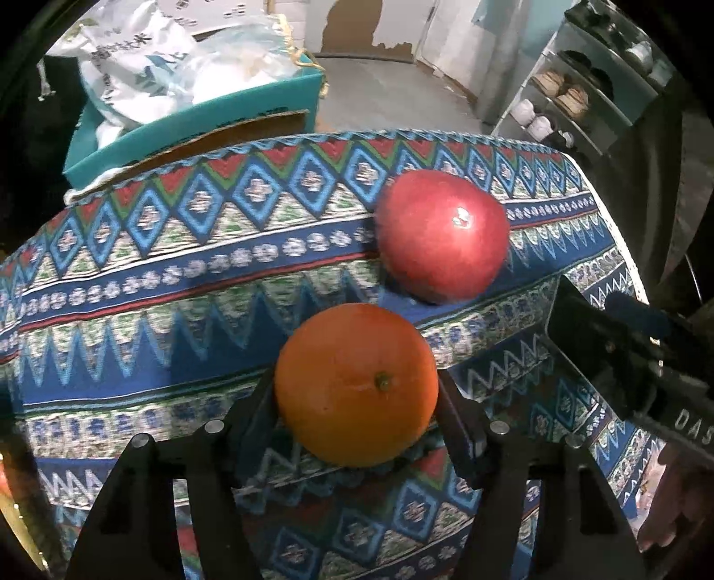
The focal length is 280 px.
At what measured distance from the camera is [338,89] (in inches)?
33.64

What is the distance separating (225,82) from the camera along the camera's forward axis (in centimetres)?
23.1

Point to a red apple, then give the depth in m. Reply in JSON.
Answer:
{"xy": [442, 234], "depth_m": 0.105}

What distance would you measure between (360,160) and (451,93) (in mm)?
1414

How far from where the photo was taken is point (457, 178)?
0.111 metres

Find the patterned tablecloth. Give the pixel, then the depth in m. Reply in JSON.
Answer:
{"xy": [178, 276], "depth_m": 0.128}

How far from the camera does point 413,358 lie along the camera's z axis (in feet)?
0.296

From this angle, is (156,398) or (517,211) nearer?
(156,398)

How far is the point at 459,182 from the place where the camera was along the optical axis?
0.356 feet

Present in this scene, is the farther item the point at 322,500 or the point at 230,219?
the point at 230,219

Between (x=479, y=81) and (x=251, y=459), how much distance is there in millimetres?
1612

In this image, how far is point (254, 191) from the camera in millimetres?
148

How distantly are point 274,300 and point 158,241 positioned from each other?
0.266 ft

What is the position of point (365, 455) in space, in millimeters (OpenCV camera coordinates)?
(3, 52, 82)

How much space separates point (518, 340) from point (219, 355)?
19.0 cm

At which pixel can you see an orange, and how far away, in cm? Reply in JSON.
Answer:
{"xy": [357, 383], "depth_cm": 8.1}

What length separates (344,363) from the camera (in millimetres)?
84

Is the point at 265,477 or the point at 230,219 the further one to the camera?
the point at 230,219

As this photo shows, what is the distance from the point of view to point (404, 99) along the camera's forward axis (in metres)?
0.912

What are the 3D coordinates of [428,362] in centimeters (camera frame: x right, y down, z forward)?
(2.6, 2.2, 9.4)

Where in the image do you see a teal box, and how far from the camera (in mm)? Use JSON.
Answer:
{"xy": [201, 120], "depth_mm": 222}
